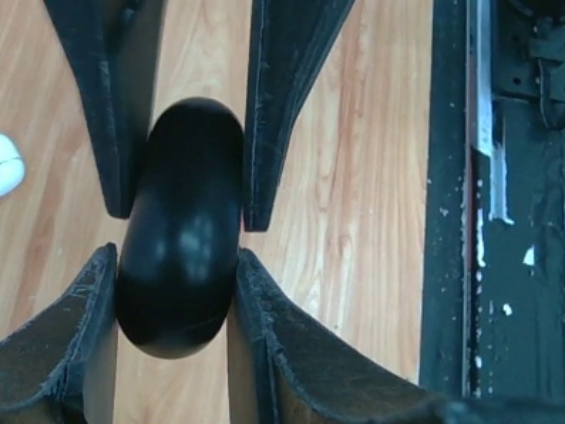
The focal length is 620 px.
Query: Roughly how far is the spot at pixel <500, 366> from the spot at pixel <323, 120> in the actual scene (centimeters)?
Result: approx 21 cm
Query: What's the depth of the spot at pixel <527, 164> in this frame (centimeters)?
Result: 49 cm, roughly.
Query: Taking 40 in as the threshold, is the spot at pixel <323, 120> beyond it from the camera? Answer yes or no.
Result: no
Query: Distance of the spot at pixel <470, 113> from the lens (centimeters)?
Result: 51 cm or so.
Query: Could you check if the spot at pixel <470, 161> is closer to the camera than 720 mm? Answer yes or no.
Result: yes
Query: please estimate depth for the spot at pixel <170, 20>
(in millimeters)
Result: 481 mm from the camera.
